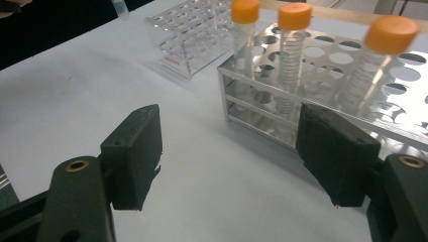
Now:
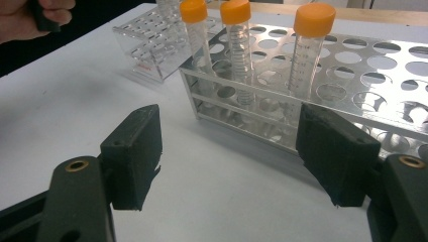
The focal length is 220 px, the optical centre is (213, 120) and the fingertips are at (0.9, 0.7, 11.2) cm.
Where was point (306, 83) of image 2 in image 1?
[361, 99]
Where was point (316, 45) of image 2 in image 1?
[386, 62]
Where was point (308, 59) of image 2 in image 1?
[372, 76]
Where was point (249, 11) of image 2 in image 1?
[309, 18]
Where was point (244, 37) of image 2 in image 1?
[300, 44]
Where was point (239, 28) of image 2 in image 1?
[296, 35]
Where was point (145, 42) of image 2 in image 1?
[176, 36]
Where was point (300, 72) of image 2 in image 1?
[360, 88]
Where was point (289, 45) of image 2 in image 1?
[338, 55]
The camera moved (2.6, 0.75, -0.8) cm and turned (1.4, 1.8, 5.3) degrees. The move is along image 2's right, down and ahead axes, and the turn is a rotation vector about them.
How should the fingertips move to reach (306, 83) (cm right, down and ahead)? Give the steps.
Match in image 1: (361, 99)
Lens distortion: small
Corrected for the turn = (361, 99) rotated by (-1.4, -1.8, -5.3) degrees = (349, 92)
Disparity in x = 349 − 306 = 43 px
Pixels from centre = 349 − 213 = 136 px
Depth = (focal length × move right − pixels from centre × move ahead) ÷ disparity = (220 × 2.6 − 136 × (-0.8)) ÷ 43 = (572 − (-108.8)) ÷ 43 = 680.8 ÷ 43 = 15.8 cm
Right of the camera = (x − centre x) × depth ÷ focal length = (306 − 213) × 15.8 ÷ 220 = 6.7 cm
Down from the camera = (y − centre y) × depth ÷ focal length = (83 − 120) × 15.8 ÷ 220 = -2.7 cm
From the fingertips = (right, down, depth) − fingertips = (6.7, -2.7, 15.8) − (0.9, 0.7, 11.2) = (5.8, -3.4, 4.6) cm
If I closed now, would that point be between the fingertips? no
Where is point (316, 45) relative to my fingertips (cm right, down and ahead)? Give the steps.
Match in image 1: (386, 62)
Lens distortion: small
Corrected for the turn = (386, 62) rotated by (-1.4, -1.8, -5.3) degrees = (368, 54)
Disparity in x = 368 − 316 = 52 px
Pixels from centre = 368 − 213 = 155 px
Depth = (focal length × move right − pixels from centre × move ahead) ÷ disparity = (220 × 2.6 − 155 × (-0.8)) ÷ 52 = (572 − (-124)) ÷ 52 = 696 ÷ 52 = 13.4 cm
Right of the camera = (x − centre x) × depth ÷ focal length = (316 − 213) × 13.4 ÷ 220 = 6.3 cm
Down from the camera = (y − centre y) × depth ÷ focal length = (45 − 120) × 13.4 ÷ 220 = -4.6 cm
From the fingertips = (right, down, depth) − fingertips = (6.3, -4.6, 13.4) − (0.9, 0.7, 11.2) = (5.4, -5.3, 2.2) cm
If I closed now, would that point be between the fingertips? no
